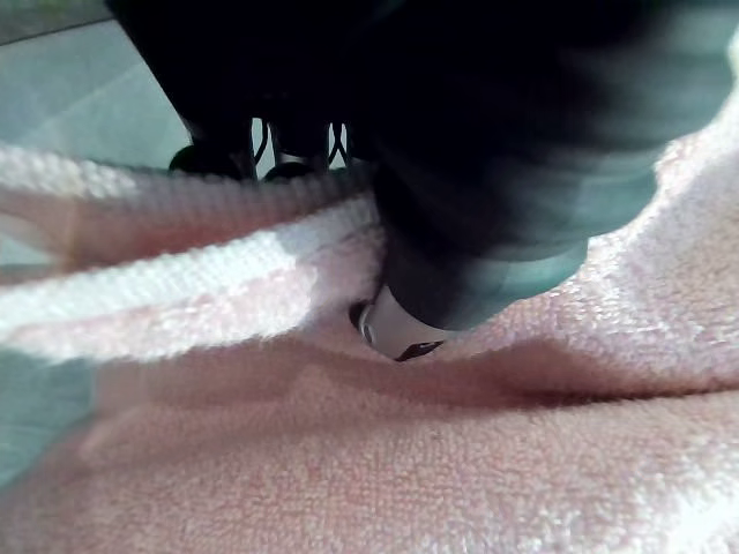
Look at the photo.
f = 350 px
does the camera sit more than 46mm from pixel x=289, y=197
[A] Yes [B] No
[A]
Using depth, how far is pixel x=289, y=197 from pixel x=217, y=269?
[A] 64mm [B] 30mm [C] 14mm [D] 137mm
[B]
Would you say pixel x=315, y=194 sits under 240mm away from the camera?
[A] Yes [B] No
[A]
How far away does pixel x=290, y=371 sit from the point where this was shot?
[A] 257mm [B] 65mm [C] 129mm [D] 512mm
[C]
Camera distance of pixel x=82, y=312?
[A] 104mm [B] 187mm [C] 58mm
[A]
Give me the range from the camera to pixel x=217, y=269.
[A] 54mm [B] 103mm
[B]
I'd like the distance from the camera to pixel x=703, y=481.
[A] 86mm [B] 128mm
[A]
